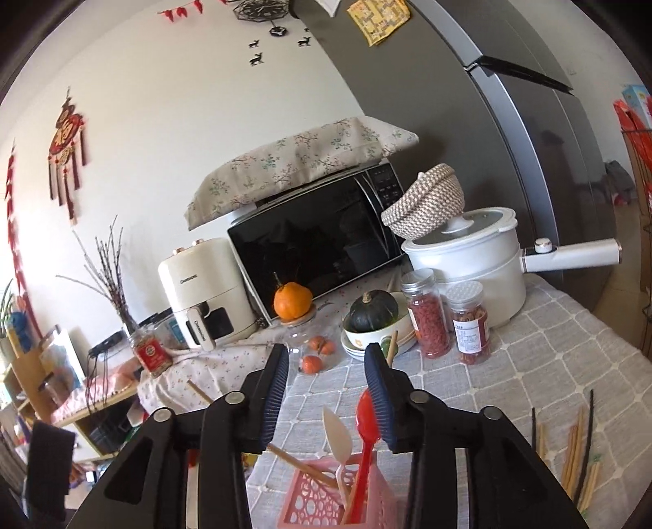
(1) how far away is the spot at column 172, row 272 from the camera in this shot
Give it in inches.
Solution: 22.4
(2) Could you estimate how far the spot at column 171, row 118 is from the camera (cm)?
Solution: 69.0
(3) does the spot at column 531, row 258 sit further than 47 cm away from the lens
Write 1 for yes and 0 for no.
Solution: 0
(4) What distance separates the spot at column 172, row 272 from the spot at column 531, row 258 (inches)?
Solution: 31.2
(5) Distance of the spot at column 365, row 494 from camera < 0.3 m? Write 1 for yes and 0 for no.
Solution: 1
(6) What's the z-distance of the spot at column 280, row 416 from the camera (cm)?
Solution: 40.8
